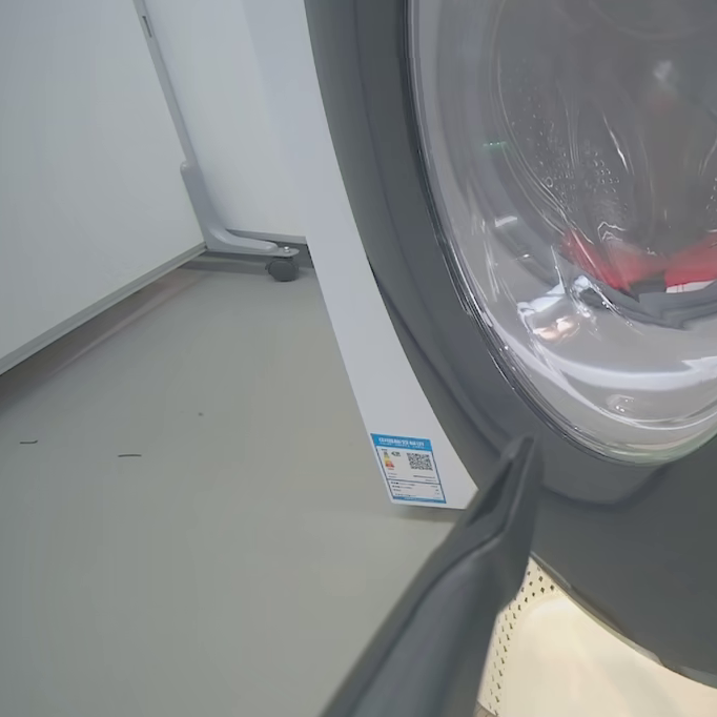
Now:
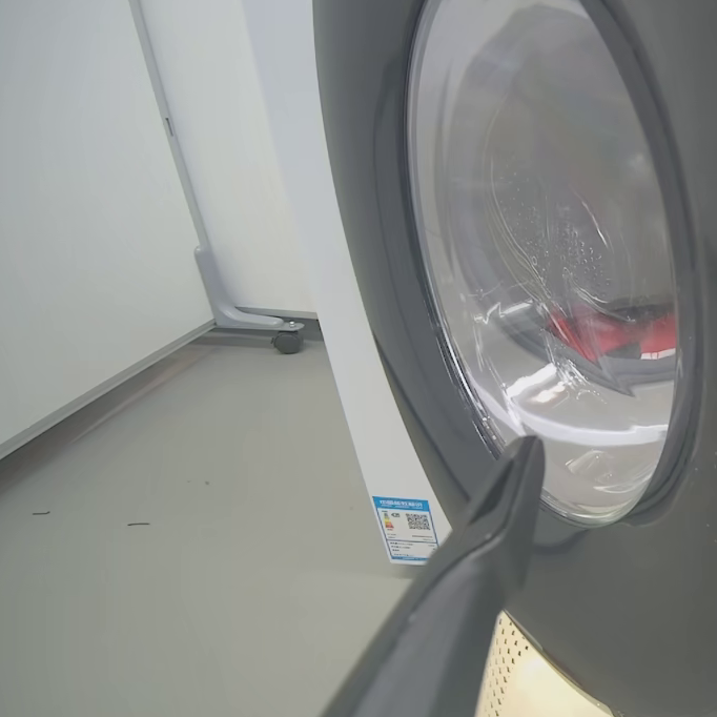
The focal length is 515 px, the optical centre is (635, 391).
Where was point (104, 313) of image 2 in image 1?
[87, 234]
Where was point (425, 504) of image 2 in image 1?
[427, 443]
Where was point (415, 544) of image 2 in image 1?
[417, 484]
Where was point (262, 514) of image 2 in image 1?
[256, 450]
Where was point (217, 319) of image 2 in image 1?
[207, 241]
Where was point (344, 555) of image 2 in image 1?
[343, 495]
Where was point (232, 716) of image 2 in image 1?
[228, 660]
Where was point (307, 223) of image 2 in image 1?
[286, 123]
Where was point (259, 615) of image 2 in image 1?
[254, 556]
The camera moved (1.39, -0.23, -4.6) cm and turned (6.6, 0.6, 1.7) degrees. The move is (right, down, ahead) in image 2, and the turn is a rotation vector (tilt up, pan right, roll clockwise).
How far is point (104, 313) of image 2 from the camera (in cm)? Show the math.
Same point in image 1: (87, 234)
Lens distortion: too large to triangulate
Estimated depth ≈ 83.1 cm
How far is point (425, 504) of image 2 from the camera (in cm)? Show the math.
Same point in image 1: (427, 443)
Lens distortion: small
Corrected for the turn = (427, 443) rotated by (-6.6, -0.6, -1.7) degrees = (419, 511)
Disparity in y = 511 - 504 = 7 px, too small to triangulate
Estimated depth ≈ 56.4 cm
